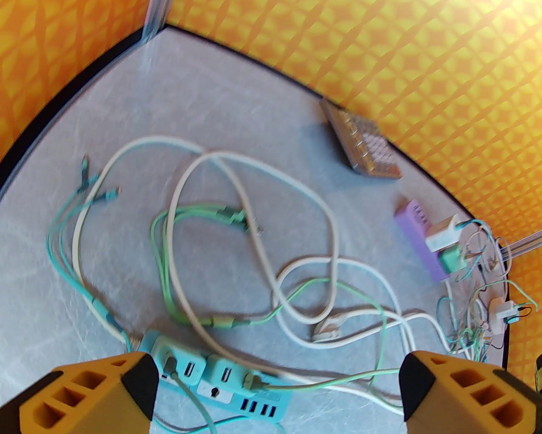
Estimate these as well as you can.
If the teal power strip at column 262, row 405 should be pushed away from the purple power strip at column 417, row 237, do the fingers go on its left or right side in the camera image? Answer: right
Which direction word would mislead someone about where the teal power strip at column 262, row 405 is relative to the purple power strip at column 417, row 237, left or right? Answer: right
If each object's y is its pixel distance from the top edge of the image, which is farther from zero, the teal power strip at column 262, row 405 or the purple power strip at column 417, row 237? Answer: the teal power strip
If you slide a sheet of paper down over the printed photo from its top edge, which of the purple power strip at column 417, row 237 or the teal power strip at column 262, row 405 gets hidden first? Answer: the purple power strip
If the white adapter at column 443, row 239 and the teal power strip at column 262, row 405 were towed in a line straight toward the camera, would the white adapter at column 443, row 239 be in front? Answer: no
